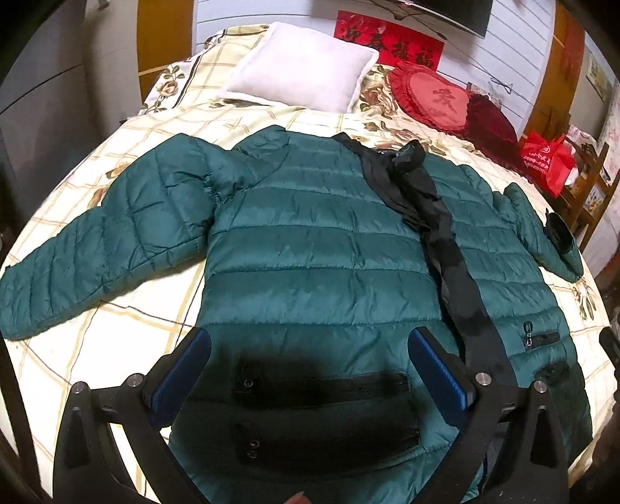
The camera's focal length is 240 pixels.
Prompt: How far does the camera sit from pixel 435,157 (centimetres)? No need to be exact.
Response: I'd say 36 centimetres.

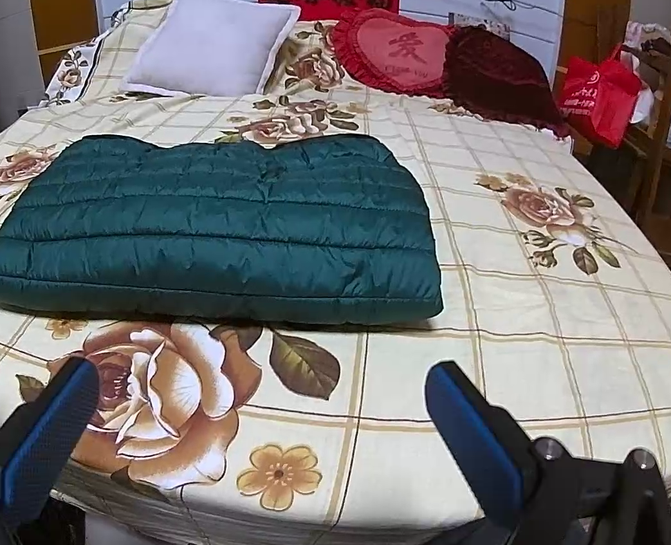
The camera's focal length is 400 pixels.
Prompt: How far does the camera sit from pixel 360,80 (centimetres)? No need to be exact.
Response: I'd say 113 centimetres.

